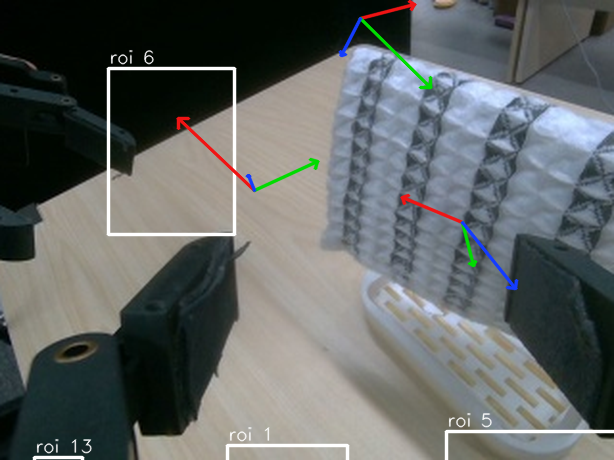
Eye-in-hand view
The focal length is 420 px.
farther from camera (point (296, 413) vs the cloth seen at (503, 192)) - Point (296, 413)
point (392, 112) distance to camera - 17.7 centimeters
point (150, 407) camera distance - 7.0 centimeters
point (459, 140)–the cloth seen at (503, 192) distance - 2.6 centimeters
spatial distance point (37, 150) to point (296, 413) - 115.0 centimeters
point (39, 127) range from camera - 23.9 centimeters
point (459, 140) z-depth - 15.5 centimeters
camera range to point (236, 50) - 125.0 centimeters
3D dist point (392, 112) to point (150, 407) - 14.7 centimeters
